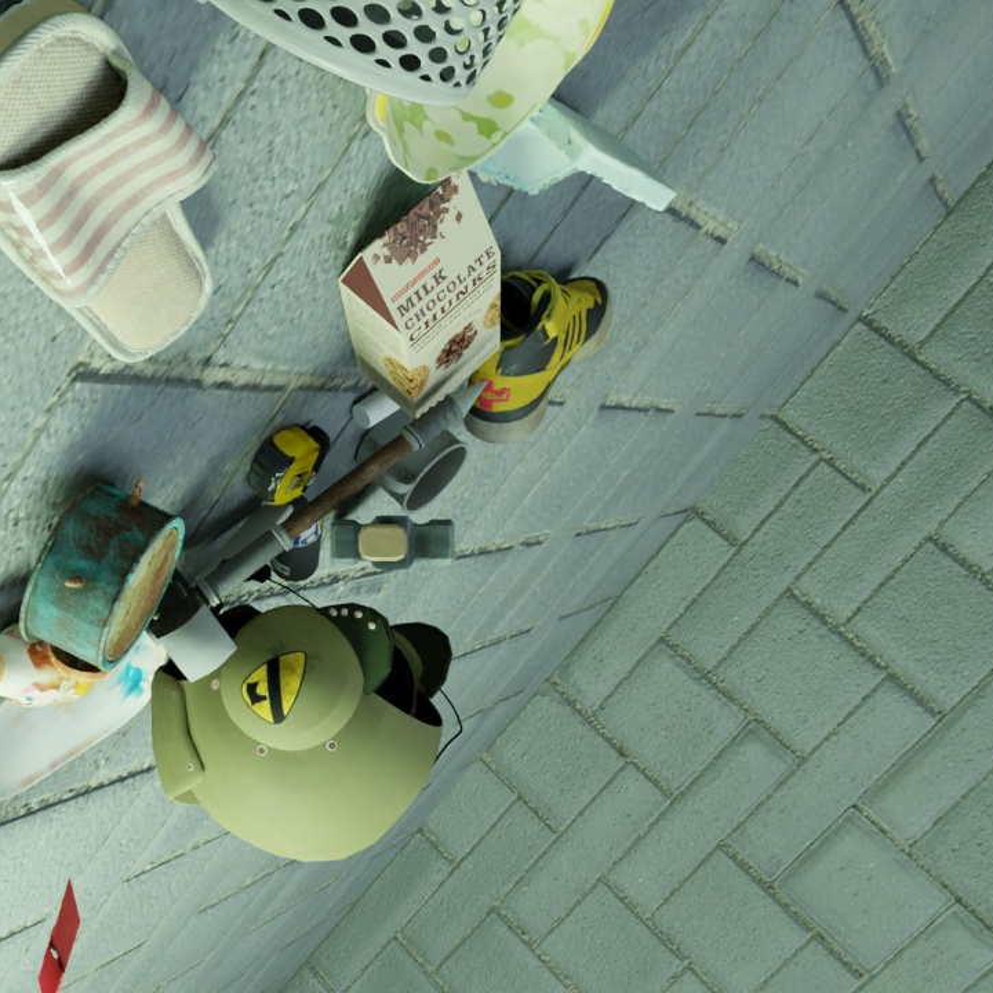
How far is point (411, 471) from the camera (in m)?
1.11
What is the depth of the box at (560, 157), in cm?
91.5
